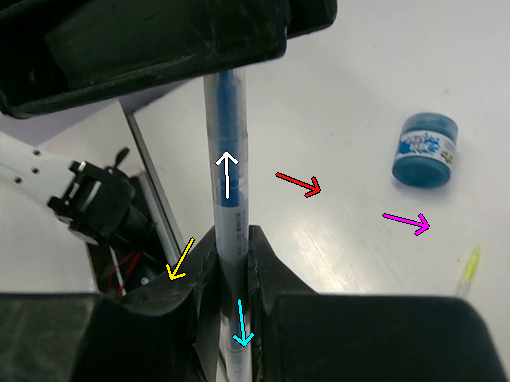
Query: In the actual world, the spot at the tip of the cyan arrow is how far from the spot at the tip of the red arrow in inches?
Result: About 14.4 in, straight-line.
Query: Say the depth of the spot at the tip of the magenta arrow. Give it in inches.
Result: The camera is 16.6 in from the spot at the tip of the magenta arrow.
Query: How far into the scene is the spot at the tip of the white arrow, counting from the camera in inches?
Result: Close to 3.7 in.
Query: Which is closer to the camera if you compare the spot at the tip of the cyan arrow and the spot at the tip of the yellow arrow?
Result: It looks like the spot at the tip of the yellow arrow is nearer.
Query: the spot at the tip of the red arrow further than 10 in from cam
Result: Yes
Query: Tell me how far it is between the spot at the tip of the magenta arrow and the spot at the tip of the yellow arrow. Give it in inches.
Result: Around 15.9 in.
